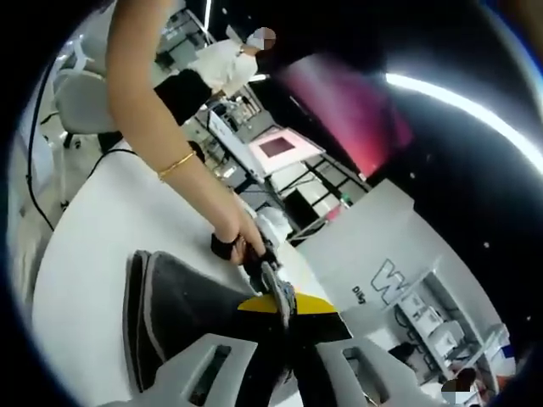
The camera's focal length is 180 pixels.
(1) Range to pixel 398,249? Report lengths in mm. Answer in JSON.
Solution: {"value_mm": 2328}
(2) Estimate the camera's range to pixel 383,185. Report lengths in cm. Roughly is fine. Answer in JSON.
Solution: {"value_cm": 304}
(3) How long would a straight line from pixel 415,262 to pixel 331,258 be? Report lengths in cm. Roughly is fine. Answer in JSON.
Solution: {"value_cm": 143}
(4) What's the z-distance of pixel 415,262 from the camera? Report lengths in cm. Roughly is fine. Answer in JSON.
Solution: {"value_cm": 207}
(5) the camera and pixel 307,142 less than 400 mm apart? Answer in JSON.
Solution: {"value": false}
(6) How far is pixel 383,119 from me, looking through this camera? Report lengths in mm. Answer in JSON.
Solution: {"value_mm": 564}
